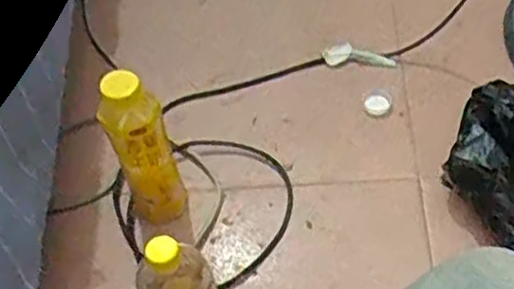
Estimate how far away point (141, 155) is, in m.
0.768
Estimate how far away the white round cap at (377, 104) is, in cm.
96.5
